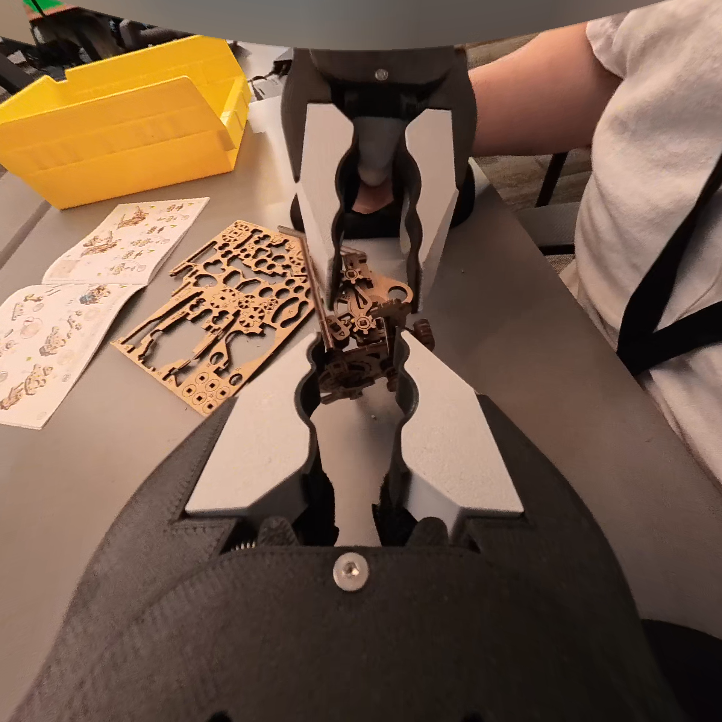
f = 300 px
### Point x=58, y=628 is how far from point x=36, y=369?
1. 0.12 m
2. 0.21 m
2. 0.21 m

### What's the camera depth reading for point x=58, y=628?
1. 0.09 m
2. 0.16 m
2. 0.16 m

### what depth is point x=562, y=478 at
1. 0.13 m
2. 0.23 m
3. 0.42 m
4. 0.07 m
4. 0.07 m

